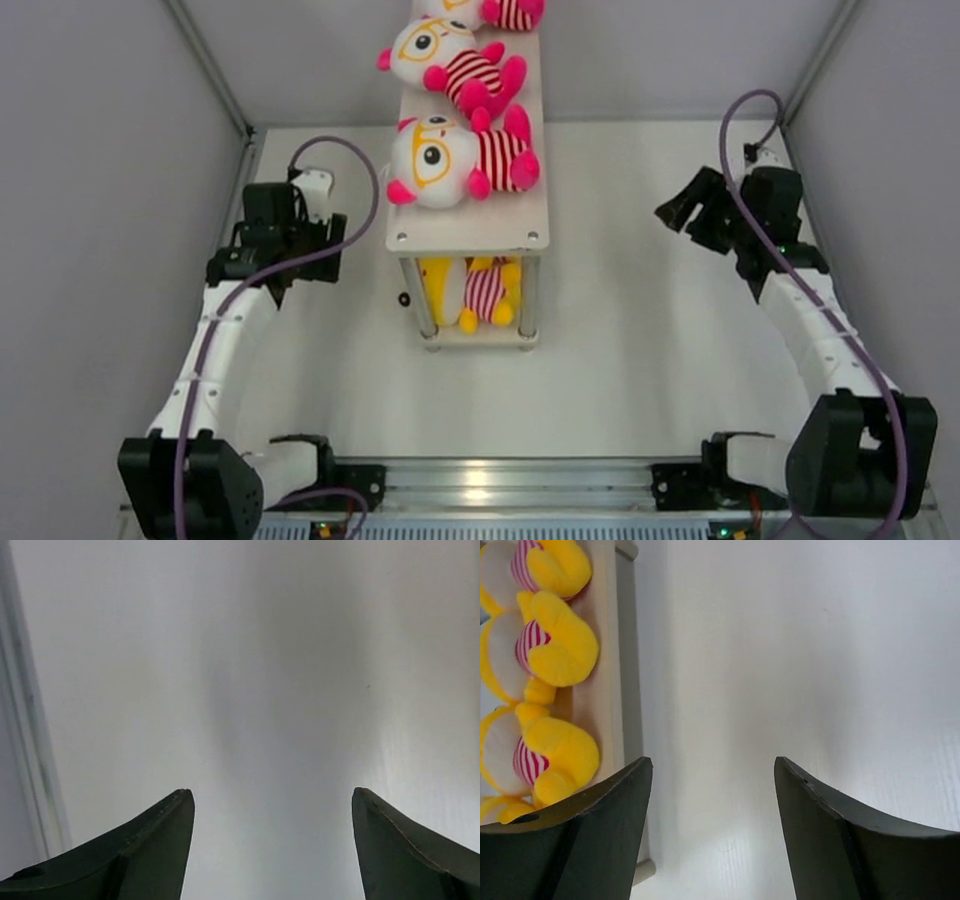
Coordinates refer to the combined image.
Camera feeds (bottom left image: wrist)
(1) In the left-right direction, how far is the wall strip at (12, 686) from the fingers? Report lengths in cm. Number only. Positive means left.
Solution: 23
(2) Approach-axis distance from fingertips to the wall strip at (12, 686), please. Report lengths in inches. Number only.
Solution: 7
